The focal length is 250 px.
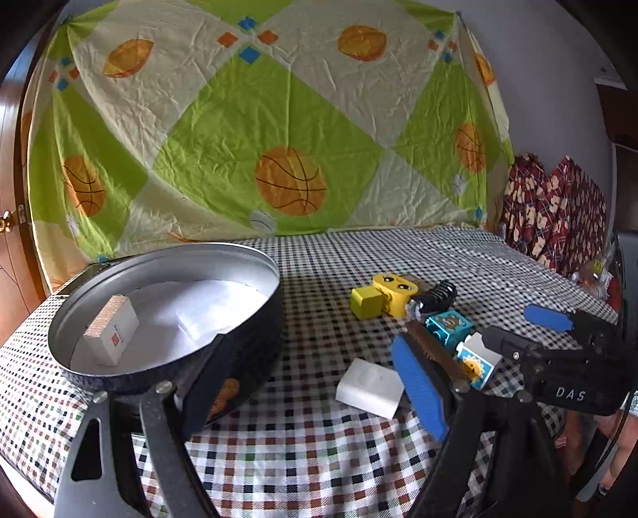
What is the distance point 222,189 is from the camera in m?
0.474

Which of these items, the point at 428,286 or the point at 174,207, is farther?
the point at 174,207

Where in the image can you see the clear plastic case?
(199,325)

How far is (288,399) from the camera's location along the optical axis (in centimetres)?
17.3

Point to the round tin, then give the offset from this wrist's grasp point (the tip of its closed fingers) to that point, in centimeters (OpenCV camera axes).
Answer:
[255, 275], offset (-7.3, -3.1, 18.2)

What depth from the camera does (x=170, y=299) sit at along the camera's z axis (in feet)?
0.985

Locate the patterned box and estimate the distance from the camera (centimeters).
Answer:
(112,334), 18.5 centimeters

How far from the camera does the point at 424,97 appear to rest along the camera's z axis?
1.539ft

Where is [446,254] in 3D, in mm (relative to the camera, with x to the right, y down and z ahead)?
(287, -40, 465)

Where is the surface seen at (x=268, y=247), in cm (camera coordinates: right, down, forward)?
(-9.0, -5.2, 50.3)

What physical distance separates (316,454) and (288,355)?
0.104 m

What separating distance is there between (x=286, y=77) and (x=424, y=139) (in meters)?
0.376

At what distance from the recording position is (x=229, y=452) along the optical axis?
4.94 inches

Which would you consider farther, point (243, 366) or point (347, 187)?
point (347, 187)

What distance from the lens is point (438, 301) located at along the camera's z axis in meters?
0.226

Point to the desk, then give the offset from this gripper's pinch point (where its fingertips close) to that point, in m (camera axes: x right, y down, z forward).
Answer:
(303, 469), offset (-0.005, 0.090, -0.014)

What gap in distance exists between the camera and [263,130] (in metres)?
0.437

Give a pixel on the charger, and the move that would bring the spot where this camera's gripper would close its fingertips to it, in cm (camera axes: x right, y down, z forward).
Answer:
[369, 386], offset (4.2, 4.8, 2.9)

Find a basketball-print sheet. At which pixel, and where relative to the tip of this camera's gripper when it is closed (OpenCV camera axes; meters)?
(255, 131), offset (-0.115, -0.325, 0.303)

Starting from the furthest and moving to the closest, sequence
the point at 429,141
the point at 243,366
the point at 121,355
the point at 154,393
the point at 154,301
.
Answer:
the point at 429,141, the point at 154,301, the point at 121,355, the point at 243,366, the point at 154,393

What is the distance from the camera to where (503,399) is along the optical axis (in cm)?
5.9

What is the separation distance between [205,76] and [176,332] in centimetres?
49.7

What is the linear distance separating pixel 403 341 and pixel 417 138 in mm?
601
